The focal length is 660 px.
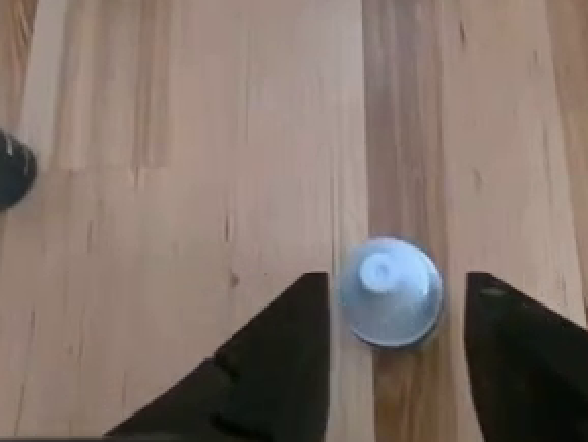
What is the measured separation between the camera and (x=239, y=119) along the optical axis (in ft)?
0.54

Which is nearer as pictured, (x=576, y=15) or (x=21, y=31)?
(x=576, y=15)

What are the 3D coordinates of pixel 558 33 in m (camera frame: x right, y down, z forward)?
(0.064, -0.045, 0.152)

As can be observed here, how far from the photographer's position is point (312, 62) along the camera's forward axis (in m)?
0.16

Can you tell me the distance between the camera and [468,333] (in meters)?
0.10

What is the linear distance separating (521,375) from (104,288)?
108mm

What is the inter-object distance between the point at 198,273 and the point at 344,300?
2.25 inches

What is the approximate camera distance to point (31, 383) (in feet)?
0.51

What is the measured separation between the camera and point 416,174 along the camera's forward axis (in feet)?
0.49

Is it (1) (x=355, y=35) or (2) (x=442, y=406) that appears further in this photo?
(1) (x=355, y=35)

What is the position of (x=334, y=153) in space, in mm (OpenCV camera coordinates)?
(10, -16, 156)

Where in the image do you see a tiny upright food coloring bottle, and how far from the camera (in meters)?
(389, 292), 0.097 meters

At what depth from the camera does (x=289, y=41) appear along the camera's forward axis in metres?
0.17

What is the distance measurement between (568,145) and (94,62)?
0.12 metres

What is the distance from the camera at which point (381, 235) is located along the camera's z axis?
0.15m

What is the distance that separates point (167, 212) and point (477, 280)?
0.277 feet

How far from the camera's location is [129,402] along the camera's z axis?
5.92 inches

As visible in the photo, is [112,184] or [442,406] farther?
[112,184]
